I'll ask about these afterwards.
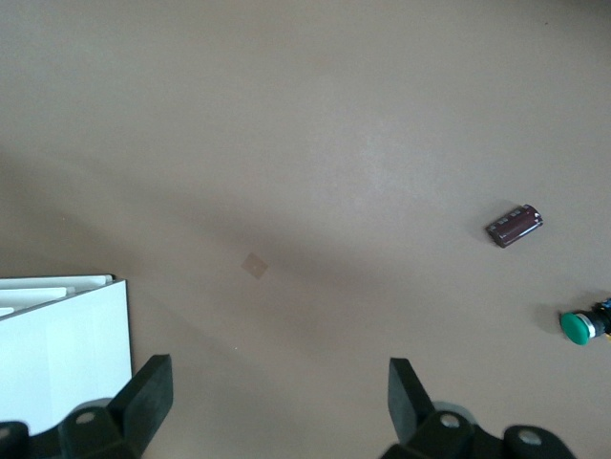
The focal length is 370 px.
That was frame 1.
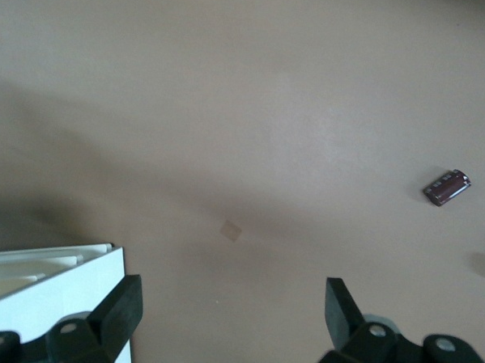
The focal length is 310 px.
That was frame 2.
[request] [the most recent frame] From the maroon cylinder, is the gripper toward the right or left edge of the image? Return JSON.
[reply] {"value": "left"}
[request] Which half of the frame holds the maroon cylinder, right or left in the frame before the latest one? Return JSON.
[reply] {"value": "right"}
